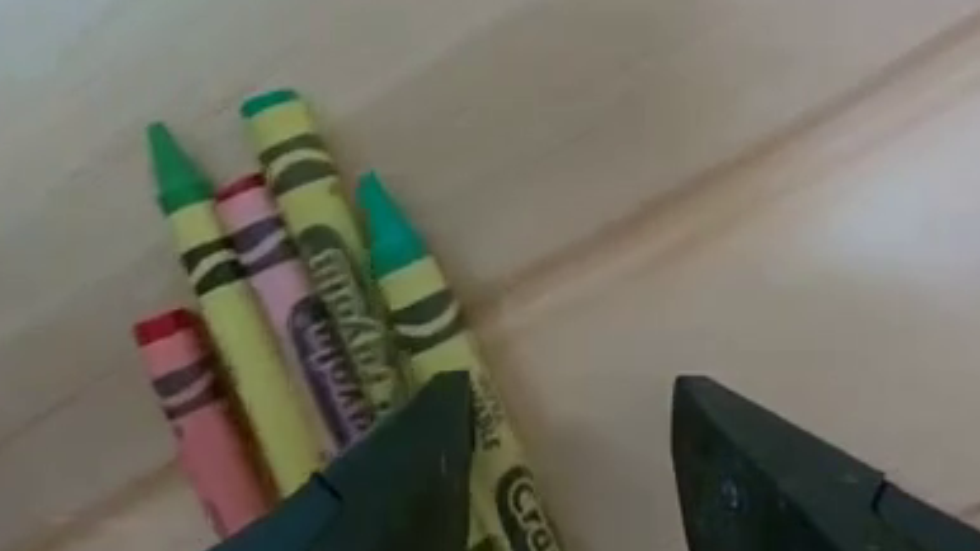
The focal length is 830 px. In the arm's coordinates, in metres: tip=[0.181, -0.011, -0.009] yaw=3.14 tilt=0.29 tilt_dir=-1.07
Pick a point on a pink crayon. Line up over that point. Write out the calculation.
Pink crayon: at (214, 450)
Spot straight below the gripper: (577, 399)
Offset right in the image ~ -0.054 m
Offset up in the image ~ -0.009 m
Image right, in the arm's axes = (cos(yaw), sin(yaw)) = (cos(3.14), sin(3.14)) = (-1.000, 0.002)
Image up, in the arm's axes = (-sin(yaw), cos(yaw)) = (-0.002, -1.000)
Move = offset right * image right + offset up * image up = -0.054 * (-1.000, 0.002) + (-0.009) * (-0.002, -1.000) = (0.054, 0.009) m
Goal = tip + move = (0.181, -0.011) + (0.054, 0.009) = (0.235, -0.002) m
Distance to move = sqrt(0.054**2 + 0.009**2) = 0.055 m
Lined up before the move (within 0.02 m)? 0.055 >= 0.02, so no
